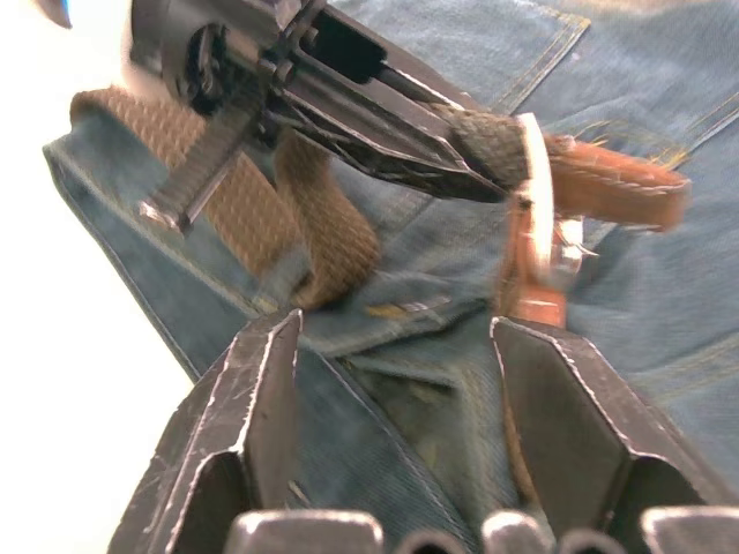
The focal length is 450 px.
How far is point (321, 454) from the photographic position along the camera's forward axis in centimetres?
15.5

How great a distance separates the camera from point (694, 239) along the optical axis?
0.609 ft

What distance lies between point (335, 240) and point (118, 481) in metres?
0.113

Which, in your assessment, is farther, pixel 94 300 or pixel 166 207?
pixel 94 300

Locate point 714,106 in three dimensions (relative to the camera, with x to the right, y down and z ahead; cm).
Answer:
(16.6, -8.2, 21.7)

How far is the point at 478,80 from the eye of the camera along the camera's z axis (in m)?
0.241

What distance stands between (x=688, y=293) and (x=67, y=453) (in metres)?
0.239

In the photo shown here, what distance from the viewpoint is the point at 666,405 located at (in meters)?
0.158

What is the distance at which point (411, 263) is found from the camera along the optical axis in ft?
0.615

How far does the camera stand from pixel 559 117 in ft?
0.734

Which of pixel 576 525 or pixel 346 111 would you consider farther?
pixel 346 111

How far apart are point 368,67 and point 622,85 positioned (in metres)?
0.166

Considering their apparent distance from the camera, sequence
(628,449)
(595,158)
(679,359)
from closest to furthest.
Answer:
(628,449) → (595,158) → (679,359)

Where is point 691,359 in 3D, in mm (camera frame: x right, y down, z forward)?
(117, 31, 165)

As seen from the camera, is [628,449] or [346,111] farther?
[346,111]

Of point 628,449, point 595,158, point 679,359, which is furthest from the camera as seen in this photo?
point 679,359

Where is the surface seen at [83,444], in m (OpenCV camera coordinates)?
(-0.103, 0.060, 0.161)

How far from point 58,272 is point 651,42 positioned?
31.9 cm

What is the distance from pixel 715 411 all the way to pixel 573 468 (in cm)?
12.4

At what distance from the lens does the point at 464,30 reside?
0.849ft

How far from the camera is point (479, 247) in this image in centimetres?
18.7

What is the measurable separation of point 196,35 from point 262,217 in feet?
0.249

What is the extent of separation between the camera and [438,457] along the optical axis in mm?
148
